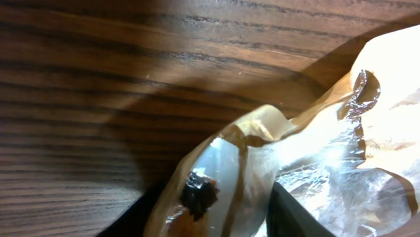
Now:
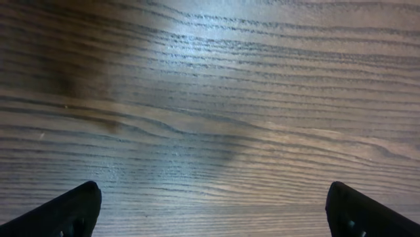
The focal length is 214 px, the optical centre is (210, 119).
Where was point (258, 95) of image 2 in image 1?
out of view
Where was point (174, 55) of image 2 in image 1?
out of view
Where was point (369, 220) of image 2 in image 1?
on the gripper
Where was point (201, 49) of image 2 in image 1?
out of view
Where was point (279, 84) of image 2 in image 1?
out of view
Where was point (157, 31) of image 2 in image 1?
out of view
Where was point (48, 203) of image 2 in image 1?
on the gripper
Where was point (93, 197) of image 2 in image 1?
on the gripper
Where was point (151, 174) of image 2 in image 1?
out of view
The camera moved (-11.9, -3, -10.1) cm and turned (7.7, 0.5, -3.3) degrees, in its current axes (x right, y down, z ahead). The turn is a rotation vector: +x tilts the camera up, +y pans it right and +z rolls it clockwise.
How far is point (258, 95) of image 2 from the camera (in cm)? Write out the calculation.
In image 1: out of view, so can't triangulate
Depth by eye ≈ 13.7 cm
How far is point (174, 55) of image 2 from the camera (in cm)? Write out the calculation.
In image 1: out of view, so can't triangulate
Depth by eye ≈ 11.3 cm
